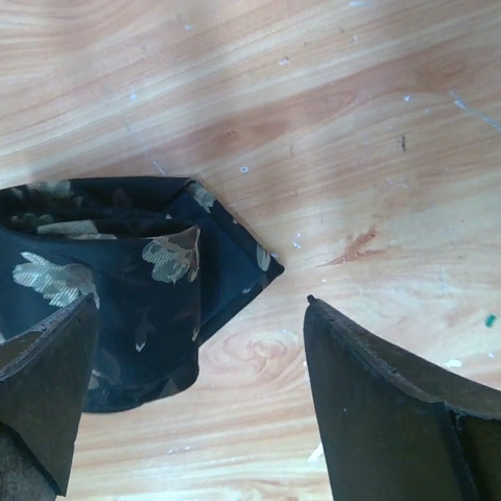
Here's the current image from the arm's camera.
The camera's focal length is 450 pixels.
(1) I'd like the distance from the camera to the fabric at (x=133, y=240). Use millimeters. Reply in plain English.
Solution: About 150mm.
(2) Sideways distance, fingertips to the fabric at (x=133, y=240)? Use millimeters. Reply in plain English.
Solution: Close to 22mm to the left.
